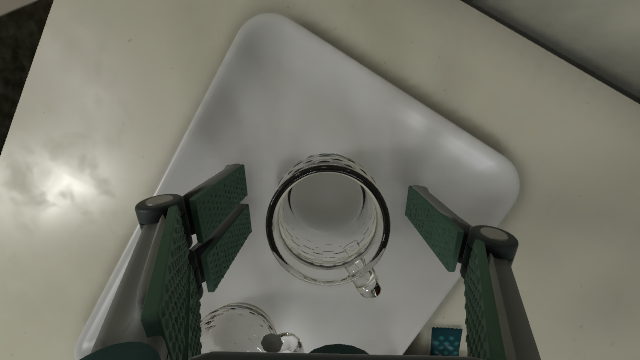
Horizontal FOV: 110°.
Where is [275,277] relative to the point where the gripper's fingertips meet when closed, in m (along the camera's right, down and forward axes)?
(-0.048, 0.072, 0.043)

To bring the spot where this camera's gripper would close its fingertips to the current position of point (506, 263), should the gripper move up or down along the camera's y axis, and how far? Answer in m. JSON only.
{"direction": "down", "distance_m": 0.017}

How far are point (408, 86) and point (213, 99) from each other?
164mm

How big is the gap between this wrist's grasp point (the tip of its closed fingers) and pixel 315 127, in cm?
7.1

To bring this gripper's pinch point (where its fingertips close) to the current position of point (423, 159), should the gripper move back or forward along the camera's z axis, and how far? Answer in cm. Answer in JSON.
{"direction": "forward", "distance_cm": 2.6}

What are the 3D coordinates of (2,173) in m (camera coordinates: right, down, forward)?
(-0.297, -0.006, 0.213)

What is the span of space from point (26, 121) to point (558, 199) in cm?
48.6

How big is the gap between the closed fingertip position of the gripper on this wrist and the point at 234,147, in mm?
99

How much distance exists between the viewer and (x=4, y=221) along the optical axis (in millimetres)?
219

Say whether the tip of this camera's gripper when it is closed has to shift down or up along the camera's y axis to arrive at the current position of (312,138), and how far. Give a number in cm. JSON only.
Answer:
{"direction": "up", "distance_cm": 5.7}

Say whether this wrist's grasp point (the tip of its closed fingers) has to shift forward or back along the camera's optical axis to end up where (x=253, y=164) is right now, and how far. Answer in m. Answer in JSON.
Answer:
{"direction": "forward", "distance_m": 0.030}

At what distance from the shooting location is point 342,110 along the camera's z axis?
19.7cm

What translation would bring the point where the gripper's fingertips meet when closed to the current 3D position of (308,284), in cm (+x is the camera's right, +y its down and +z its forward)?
(-1.6, 7.9, 4.3)

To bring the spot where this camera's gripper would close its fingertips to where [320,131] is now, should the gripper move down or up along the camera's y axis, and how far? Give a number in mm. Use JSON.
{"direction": "up", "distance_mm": 63}

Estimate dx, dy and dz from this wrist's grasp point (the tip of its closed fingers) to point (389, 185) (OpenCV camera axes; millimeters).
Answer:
(57, -16, 30)

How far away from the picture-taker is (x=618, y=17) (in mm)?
154

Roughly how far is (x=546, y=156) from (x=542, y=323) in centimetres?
16.1

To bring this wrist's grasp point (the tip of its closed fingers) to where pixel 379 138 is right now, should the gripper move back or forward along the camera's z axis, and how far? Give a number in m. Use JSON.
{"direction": "forward", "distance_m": 0.025}

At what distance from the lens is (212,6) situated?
192 millimetres

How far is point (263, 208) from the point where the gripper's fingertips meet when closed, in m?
0.067
